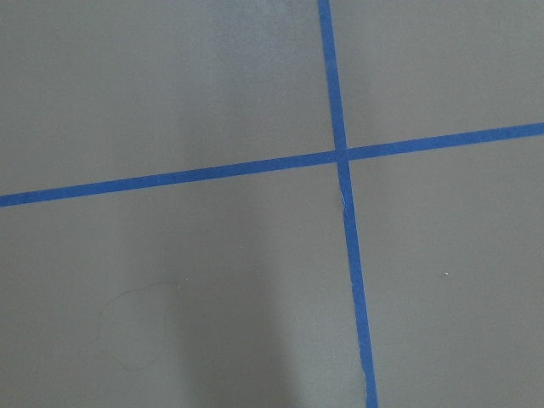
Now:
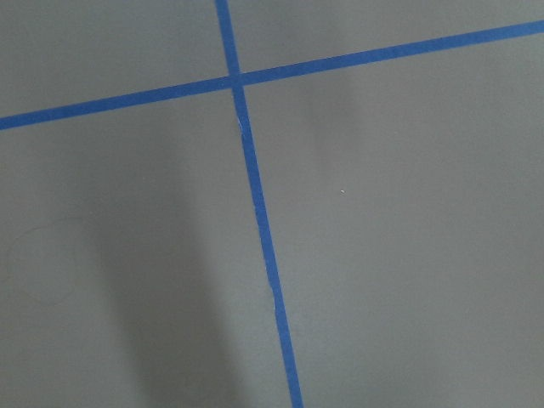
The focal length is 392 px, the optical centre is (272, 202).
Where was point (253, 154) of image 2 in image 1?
[354, 229]
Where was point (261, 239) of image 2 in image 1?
[357, 318]
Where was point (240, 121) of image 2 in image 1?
[343, 196]
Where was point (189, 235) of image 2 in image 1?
[283, 308]
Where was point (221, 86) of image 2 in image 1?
[326, 160]
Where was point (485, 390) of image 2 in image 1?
out of view
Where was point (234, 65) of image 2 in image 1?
[341, 140]
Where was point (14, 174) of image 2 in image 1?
[117, 234]
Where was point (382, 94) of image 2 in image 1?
[493, 177]
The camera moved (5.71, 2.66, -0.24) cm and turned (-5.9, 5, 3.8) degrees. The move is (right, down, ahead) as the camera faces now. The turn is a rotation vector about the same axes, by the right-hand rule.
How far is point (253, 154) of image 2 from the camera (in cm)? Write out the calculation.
Same point in image 1: (354, 229)
Lens distortion: small
Without the rotation = (354, 229) rotated by (5.9, -5, -3.8) degrees = (319, 184)
Disparity in x = 319 - 253 = 66 px
Pixels from centre = 319 - 272 = 47 px
Depth = (focal length · move right - pixels from centre · move ahead) / disparity = (392 · 5.71 - 47 · (-0.24)) / 66 = (2238.32 - (-11.28)) / 66 = 2249.6 / 66 = 34.1 cm
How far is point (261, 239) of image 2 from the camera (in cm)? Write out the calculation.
Same point in image 1: (357, 318)
Lens distortion: small
Without the rotation = (357, 318) rotated by (5.9, -5, -3.8) degrees = (326, 269)
Disparity in x = 326 - 261 = 65 px
Pixels from centre = 326 - 272 = 54 px
Depth = (focal length · move right - pixels from centre · move ahead) / disparity = (392 · 5.71 - 54 · (-0.24)) / 65 = (2238.32 - (-12.96)) / 65 = 2251.28 / 65 = 34.6 cm
